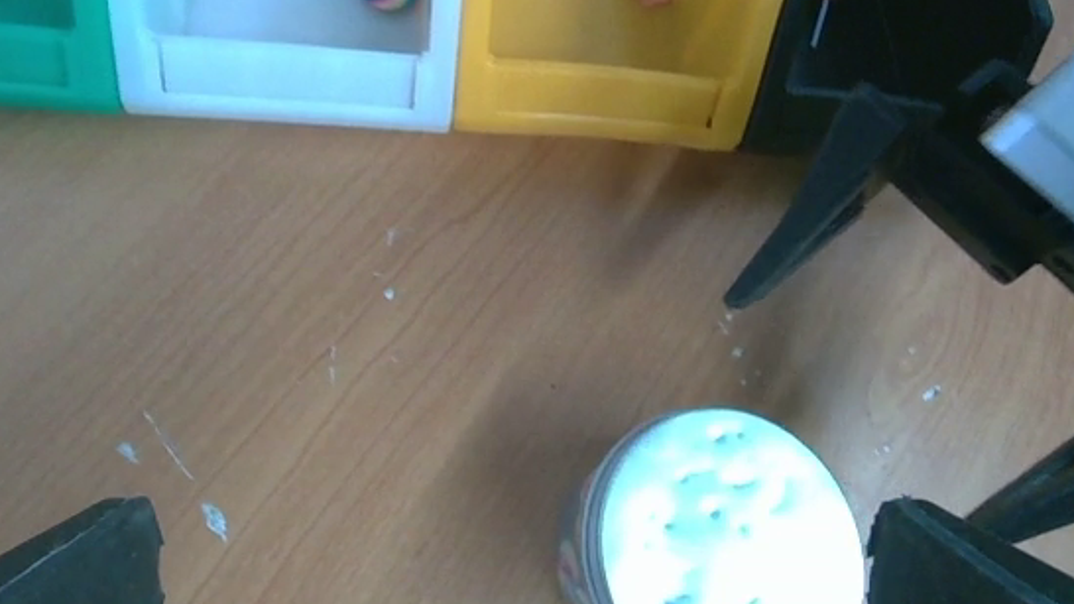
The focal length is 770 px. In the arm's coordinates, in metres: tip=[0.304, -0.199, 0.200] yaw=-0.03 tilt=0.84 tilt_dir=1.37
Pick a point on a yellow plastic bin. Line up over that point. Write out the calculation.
Yellow plastic bin: at (571, 65)
Going straight down, the gripper lands at: (419, 572)
Offset right in the picture ≈ 0.048 m
Offset up in the picture ≈ 0.183 m
Picture right, in the arm's axes = (cos(yaw), sin(yaw)) = (cos(-0.03), sin(-0.03)) = (1.000, -0.030)
Picture up, in the arm's axes = (-sin(yaw), cos(yaw)) = (0.030, 1.000)
Move = offset right × picture right + offset up × picture up = 0.048 × (1.000, -0.030) + 0.183 × (0.030, 1.000) = (0.053, 0.182) m
New position = tip + move = (0.304, -0.199) + (0.053, 0.182) = (0.357, -0.017) m
Length of the move = √(0.053² + 0.182²) = 0.190 m
Already lined up (within 0.02 m)? 0.190 ≥ 0.02, so no
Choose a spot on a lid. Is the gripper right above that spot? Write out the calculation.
Lid: at (728, 534)
Going straight down, the gripper lands at: (419, 572)
Offset right in the picture ≈ 0.085 m
Offset up in the picture ≈ 0.010 m
Picture right, in the arm's axes = (cos(yaw), sin(yaw)) = (cos(-0.03), sin(-0.03)) = (1.000, -0.030)
Picture up, in the arm's axes = (-sin(yaw), cos(yaw)) = (0.030, 1.000)
Move = offset right × picture right + offset up × picture up = 0.085 × (1.000, -0.030) + 0.010 × (0.030, 1.000) = (0.085, 0.007) m
New position = tip + move = (0.304, -0.199) + (0.085, 0.007) = (0.389, -0.192) m
Length of the move = √(0.085² + 0.007²) = 0.085 m
Lined up (within 0.02 m)? 0.085 ≥ 0.02, so no
